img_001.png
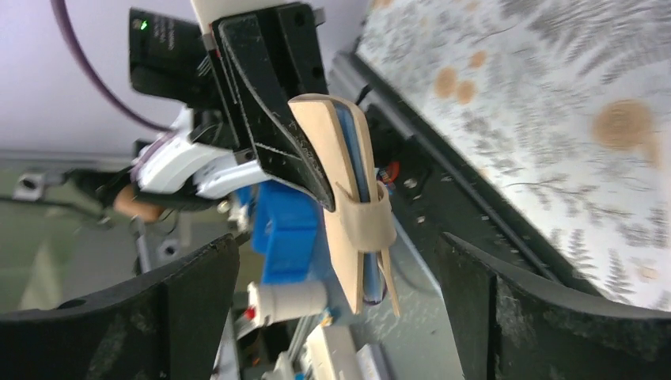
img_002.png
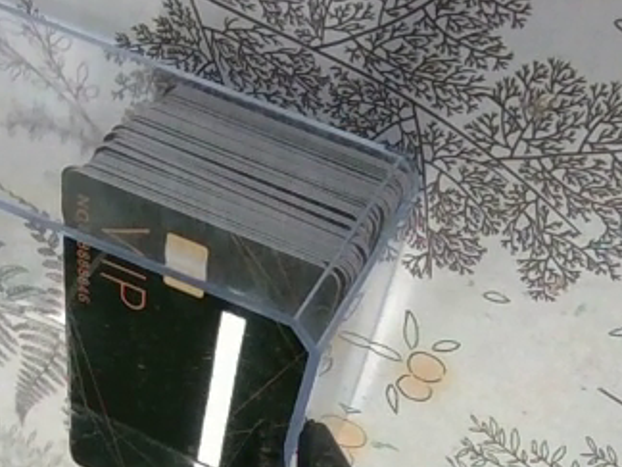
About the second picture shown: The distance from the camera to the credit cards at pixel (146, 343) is 16.3 cm.
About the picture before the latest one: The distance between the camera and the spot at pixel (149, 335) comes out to 7.9 cm.
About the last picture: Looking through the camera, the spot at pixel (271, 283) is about 14.6 cm away.
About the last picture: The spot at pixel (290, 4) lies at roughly 16.9 cm from the camera.
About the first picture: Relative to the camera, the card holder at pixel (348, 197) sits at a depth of 14.4 cm.
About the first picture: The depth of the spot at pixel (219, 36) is 19.6 cm.
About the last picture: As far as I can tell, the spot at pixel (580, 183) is 16.4 cm from the camera.
